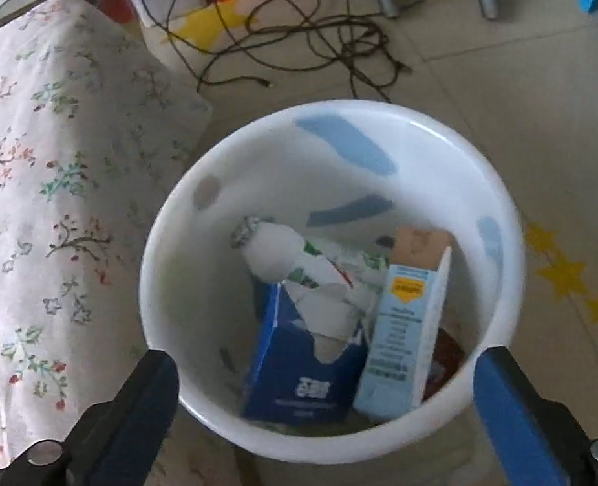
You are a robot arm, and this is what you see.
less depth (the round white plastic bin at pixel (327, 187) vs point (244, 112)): the round white plastic bin at pixel (327, 187)
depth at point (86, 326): 19.9 cm
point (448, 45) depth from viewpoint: 63.1 cm
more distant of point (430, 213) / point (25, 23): point (25, 23)
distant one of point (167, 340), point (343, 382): point (343, 382)
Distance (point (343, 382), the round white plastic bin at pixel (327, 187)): 12.5 cm
